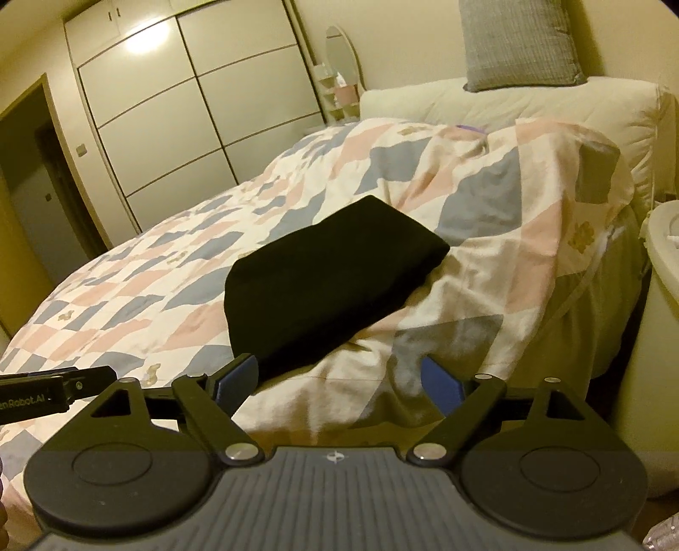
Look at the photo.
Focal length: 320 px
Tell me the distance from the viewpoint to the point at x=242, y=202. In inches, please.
43.8in.
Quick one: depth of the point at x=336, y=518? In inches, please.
1.6in.
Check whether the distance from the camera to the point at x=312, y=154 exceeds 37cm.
Yes.
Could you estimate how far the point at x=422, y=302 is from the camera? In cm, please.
35.7cm.
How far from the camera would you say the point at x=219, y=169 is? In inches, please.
86.3in.
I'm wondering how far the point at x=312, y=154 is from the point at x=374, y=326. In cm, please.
65.0cm.
